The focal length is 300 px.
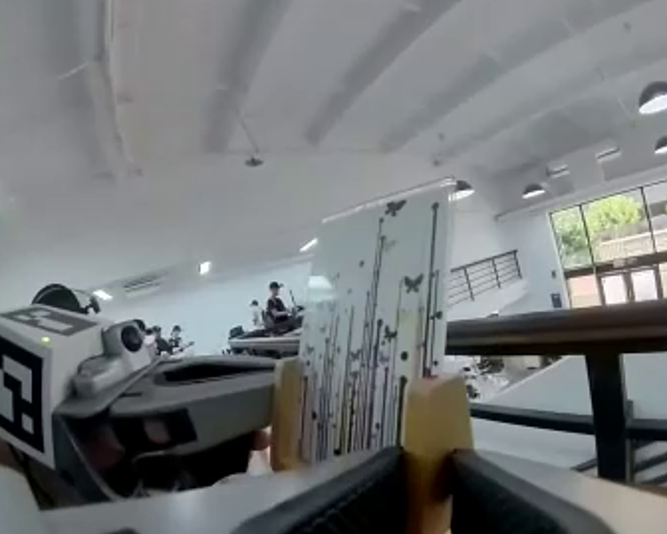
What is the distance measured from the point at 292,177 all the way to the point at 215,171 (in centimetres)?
119.2

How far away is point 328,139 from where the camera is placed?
5.052m

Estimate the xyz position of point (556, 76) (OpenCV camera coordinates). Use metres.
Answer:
(3.198, -3.163, 3.453)

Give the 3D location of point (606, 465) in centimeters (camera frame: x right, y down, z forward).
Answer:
(47.4, 36.9, 32.4)

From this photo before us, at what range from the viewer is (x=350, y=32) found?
116.36 inches

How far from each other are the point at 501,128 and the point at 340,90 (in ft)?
9.904

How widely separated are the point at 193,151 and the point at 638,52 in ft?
21.881

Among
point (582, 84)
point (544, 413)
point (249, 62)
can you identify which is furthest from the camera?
point (582, 84)

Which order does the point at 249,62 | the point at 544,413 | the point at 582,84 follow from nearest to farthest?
the point at 544,413 → the point at 249,62 → the point at 582,84

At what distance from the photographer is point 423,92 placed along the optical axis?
13.610ft

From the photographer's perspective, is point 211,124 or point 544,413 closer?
point 544,413

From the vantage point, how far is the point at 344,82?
3.823 metres

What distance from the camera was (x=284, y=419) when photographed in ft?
0.465

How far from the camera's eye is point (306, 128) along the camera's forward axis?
4.775 m

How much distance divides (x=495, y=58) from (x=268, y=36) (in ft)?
9.990

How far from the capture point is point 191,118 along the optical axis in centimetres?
359.4

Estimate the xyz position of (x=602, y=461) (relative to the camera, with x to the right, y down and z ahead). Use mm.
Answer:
(468, 362, 331)

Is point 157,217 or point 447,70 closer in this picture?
point 447,70

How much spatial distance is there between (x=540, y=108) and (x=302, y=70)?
3.901m

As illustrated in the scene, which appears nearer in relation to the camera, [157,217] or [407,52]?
[407,52]

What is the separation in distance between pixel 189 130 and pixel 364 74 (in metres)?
2.287

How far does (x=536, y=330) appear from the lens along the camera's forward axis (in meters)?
0.428

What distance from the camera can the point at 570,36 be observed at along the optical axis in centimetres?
250.7
